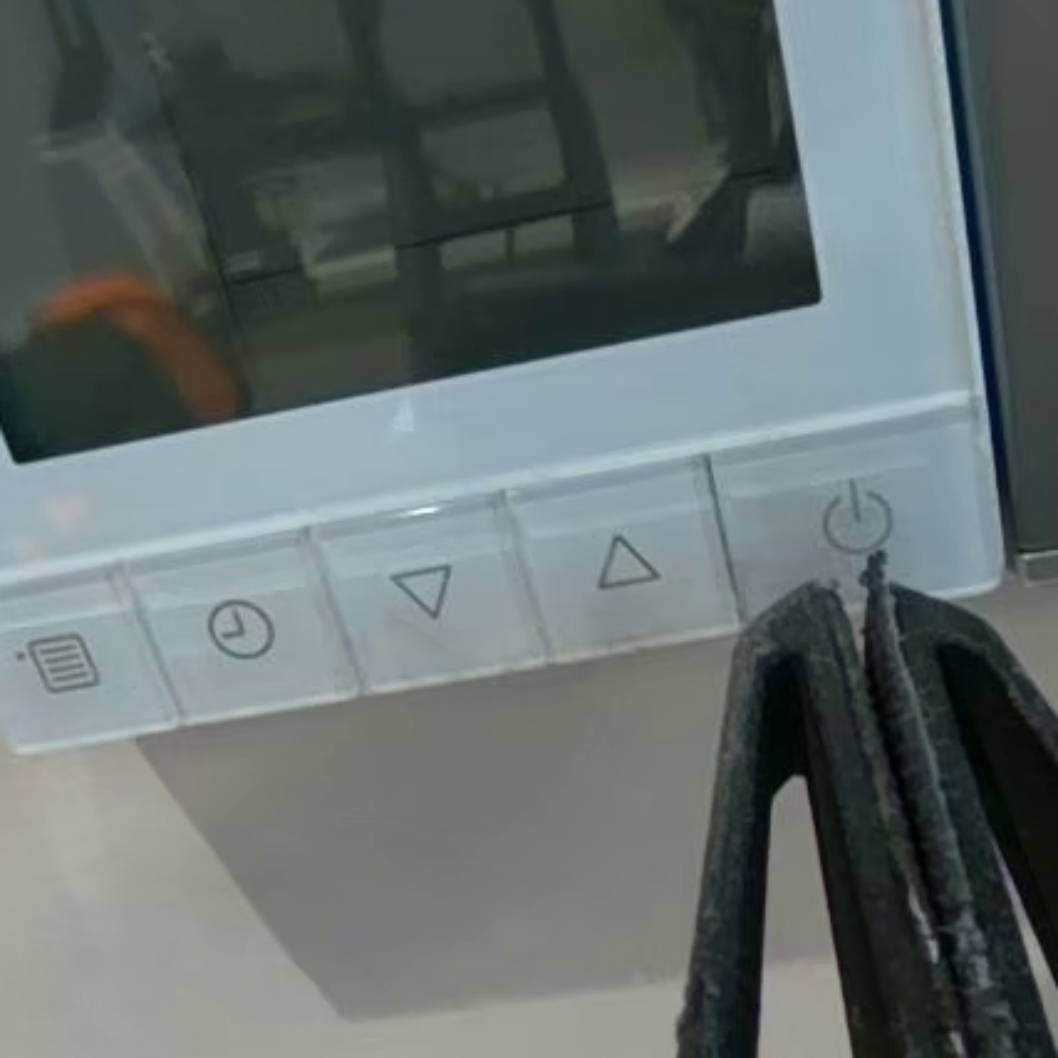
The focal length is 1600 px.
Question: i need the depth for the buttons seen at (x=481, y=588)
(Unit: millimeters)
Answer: I'd say 124 mm.

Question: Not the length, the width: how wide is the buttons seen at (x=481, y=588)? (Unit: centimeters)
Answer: Somewhere near 1.5 cm.

